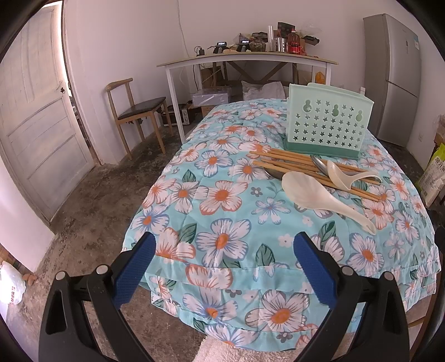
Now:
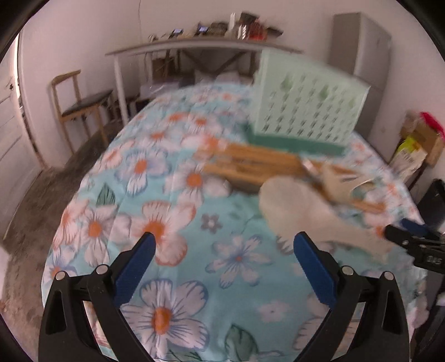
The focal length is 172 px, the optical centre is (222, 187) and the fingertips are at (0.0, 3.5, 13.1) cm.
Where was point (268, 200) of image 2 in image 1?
[287, 183]
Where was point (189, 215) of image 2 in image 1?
[244, 187]
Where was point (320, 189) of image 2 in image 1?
[327, 179]
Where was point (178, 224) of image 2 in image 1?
[237, 191]
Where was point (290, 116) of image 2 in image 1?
[312, 129]
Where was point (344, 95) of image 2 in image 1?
[352, 112]
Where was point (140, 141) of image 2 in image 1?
[210, 144]
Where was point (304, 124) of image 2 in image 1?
[323, 135]
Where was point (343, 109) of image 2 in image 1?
[352, 122]
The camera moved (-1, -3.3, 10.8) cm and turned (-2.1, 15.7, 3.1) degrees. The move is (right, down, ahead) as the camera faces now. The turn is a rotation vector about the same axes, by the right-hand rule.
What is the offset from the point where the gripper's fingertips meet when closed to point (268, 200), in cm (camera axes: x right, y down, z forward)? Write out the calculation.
Same point in image 1: (287, 183)
Lens distortion: too large to triangulate
Depth ≈ 15.0 cm
Right of the camera = (x − centre x) × depth ÷ focal length = (268 − 222) × 15.0 ÷ 172 = 4.0 cm
Down from the camera = (y − centre y) × depth ÷ focal length = (200 − 187) × 15.0 ÷ 172 = 1.1 cm
Offset = (right, down, depth) − fingertips = (4.0, 1.1, 15.0) − (0.0, 3.5, 13.1) = (4.0, -2.4, 1.9) cm
Would closing now pinch that exact spot? no
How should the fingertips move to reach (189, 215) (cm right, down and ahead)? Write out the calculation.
Same point in image 1: (244, 187)
Lens distortion: small
With the camera's turn undone = (244, 187) rotated by (2.1, -15.7, -3.1) degrees = (196, 181)
Disparity in y = 181 − 215 = -34 px
Pixels from centre = 181 − 187 = -6 px
Depth = (focal length × move down − pixels from centre × move ahead) ÷ disparity = (172 × (-3.3) − (-6) × 10.8) ÷ (-34) = (-567.6 − (-64.8)) ÷ (-34) = -502.8 ÷ (-34) = 14.8 cm
Right of the camera = (x − centre x) × depth ÷ focal length = (189 − 222) × 14.8 ÷ 172 = -2.8 cm
Down from the camera = (y − centre y) × depth ÷ focal length = (215 − 187) × 14.8 ÷ 172 = 2.4 cm
Offset = (right, down, depth) − fingertips = (-2.8, 2.4, 14.8) − (0.0, 3.5, 13.1) = (-2.8, -1.1, 1.7) cm
Would closing now pinch that exact spot? no
